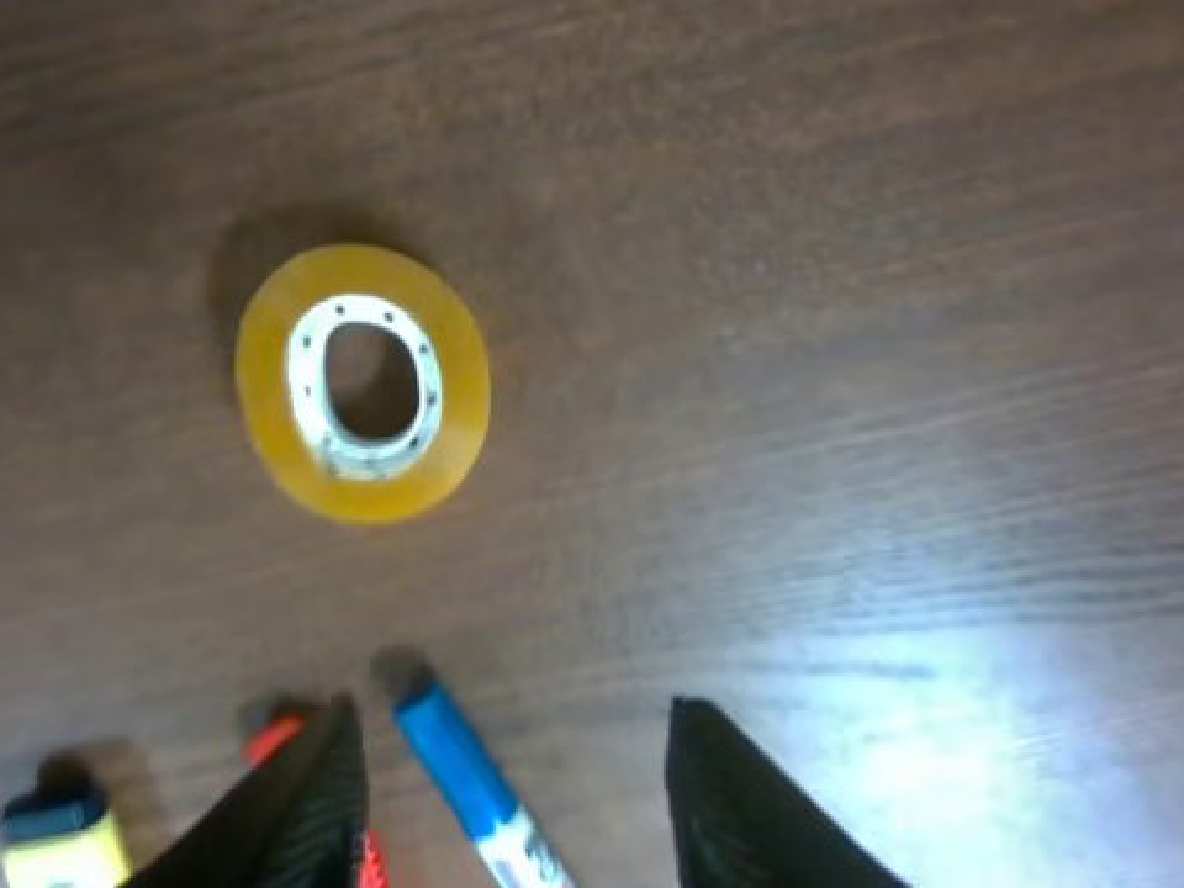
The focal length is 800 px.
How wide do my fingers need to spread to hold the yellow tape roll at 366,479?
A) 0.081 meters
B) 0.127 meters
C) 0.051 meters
C) 0.051 meters
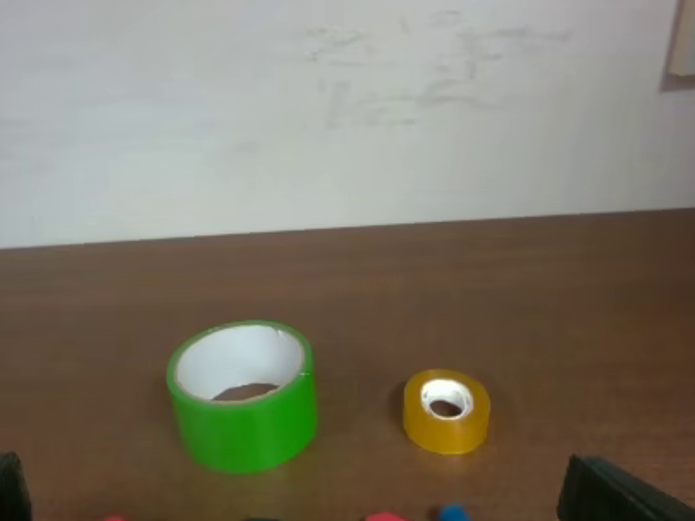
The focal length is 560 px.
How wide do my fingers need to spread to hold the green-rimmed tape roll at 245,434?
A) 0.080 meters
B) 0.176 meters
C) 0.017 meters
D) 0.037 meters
A) 0.080 meters
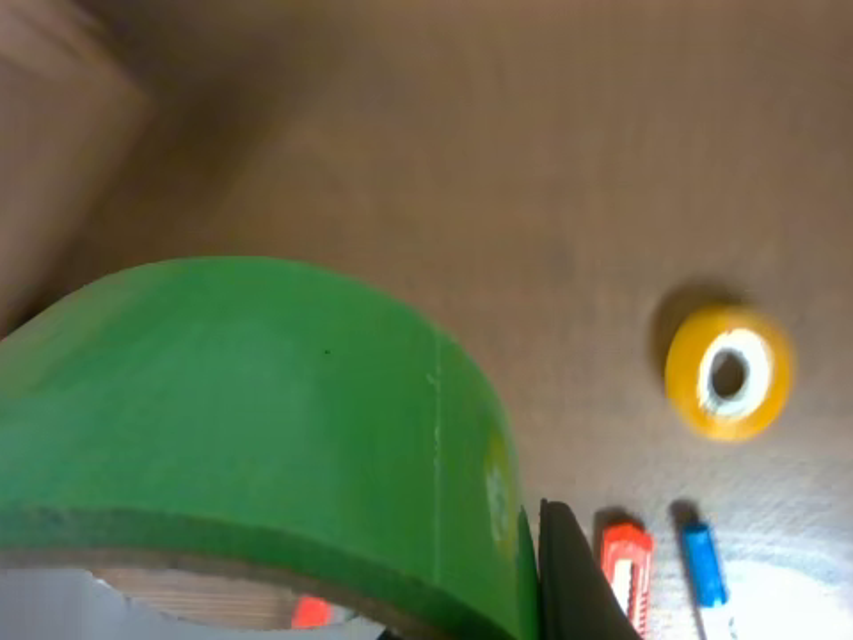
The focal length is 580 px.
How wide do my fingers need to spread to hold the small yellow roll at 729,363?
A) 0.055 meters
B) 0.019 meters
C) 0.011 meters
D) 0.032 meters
A) 0.055 meters
